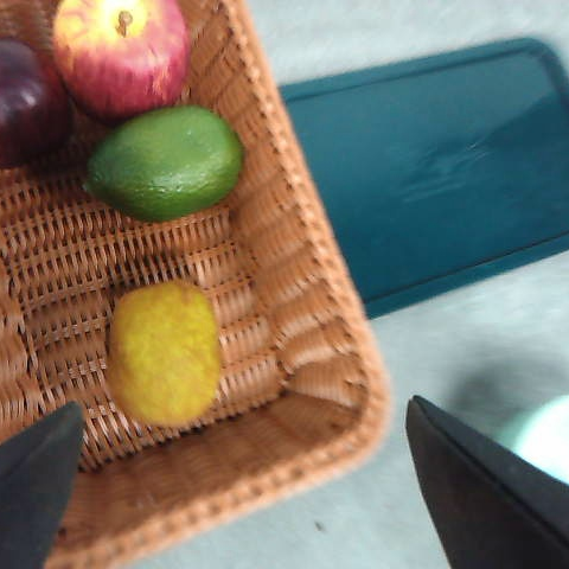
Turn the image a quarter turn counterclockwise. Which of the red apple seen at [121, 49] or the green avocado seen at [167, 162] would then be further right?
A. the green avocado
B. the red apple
A
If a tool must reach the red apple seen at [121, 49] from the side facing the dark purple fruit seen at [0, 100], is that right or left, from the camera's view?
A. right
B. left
B
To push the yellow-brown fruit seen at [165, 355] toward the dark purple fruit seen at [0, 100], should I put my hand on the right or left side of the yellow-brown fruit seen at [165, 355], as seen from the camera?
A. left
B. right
B
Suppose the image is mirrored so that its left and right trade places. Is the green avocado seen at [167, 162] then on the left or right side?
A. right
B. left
A
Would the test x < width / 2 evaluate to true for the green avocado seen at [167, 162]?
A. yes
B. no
A
